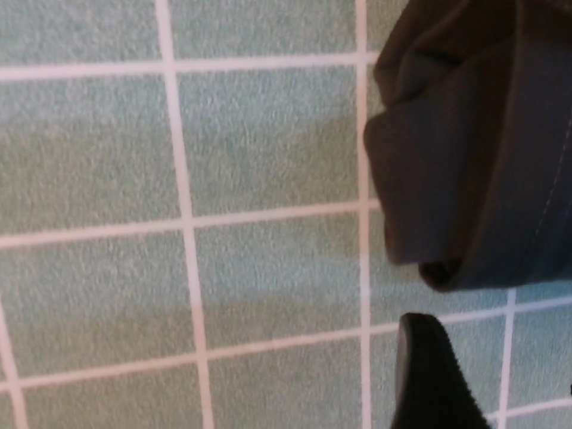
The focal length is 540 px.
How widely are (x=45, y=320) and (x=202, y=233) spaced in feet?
0.145

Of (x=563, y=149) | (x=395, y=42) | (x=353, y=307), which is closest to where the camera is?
(x=563, y=149)

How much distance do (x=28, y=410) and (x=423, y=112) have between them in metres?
0.126

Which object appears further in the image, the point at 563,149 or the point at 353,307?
the point at 353,307

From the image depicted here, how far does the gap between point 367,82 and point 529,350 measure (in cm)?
10.3

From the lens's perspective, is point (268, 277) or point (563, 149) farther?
point (268, 277)

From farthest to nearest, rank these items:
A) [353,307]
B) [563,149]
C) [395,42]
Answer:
1. [353,307]
2. [395,42]
3. [563,149]

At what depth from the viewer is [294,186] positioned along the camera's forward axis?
0.141 metres

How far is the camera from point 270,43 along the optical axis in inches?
5.11

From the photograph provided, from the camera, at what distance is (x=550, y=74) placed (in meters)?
0.109

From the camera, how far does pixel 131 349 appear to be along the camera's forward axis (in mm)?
144

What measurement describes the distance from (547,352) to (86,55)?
0.161m

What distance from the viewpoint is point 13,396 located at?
0.141 meters

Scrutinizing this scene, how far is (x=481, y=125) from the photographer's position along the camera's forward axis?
12.4cm

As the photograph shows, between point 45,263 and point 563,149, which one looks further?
point 45,263

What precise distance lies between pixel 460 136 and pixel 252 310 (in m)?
0.071

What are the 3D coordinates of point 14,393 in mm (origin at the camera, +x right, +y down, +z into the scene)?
(-70, 46, 141)

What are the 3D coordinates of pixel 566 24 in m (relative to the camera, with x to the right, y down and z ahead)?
(0.058, -0.039, 0.110)

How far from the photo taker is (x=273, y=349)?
153 mm

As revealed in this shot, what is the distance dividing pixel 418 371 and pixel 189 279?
69 mm

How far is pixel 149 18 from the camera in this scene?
4.86 inches

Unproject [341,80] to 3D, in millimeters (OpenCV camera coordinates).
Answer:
(14, -34, 136)

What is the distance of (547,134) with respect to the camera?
0.367ft
